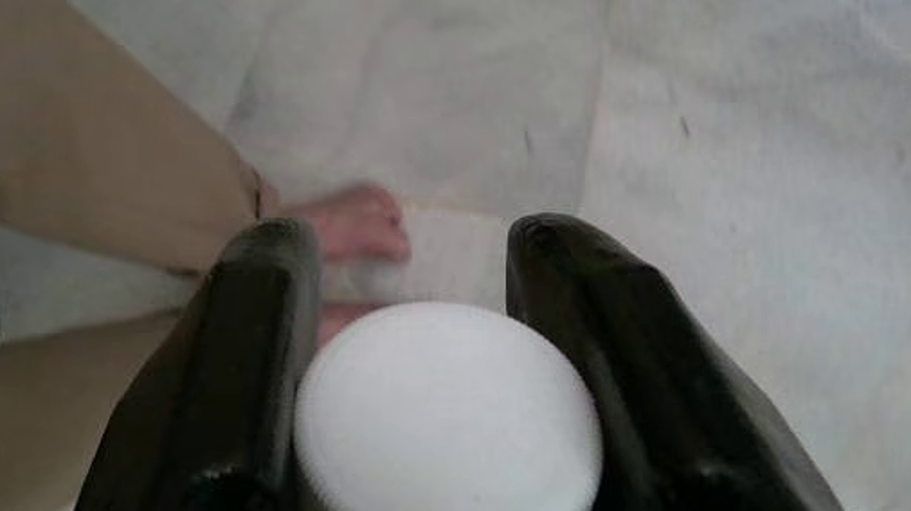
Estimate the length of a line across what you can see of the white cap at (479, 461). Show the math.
True size: about 2.6 cm
Edge pixels: (299, 461), (602, 461)
Size in the image = 602 - 299 = 303 px
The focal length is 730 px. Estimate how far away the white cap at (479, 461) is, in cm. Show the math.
Depth = focal length * true size / size in the image = 730 * 2.6 / 303 = 6.3 cm
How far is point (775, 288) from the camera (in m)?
0.62
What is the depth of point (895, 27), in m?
0.63
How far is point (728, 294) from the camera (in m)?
0.62
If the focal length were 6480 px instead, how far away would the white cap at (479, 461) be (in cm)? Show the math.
Depth = focal length * true size / size in the image = 6480 * 2.6 / 303 = 55.6 cm
